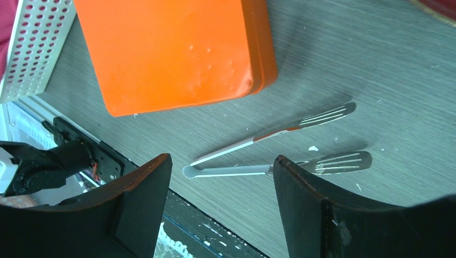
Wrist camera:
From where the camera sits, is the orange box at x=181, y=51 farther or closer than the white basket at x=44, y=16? closer
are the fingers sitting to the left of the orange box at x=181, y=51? No.
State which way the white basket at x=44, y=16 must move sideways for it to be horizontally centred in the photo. right
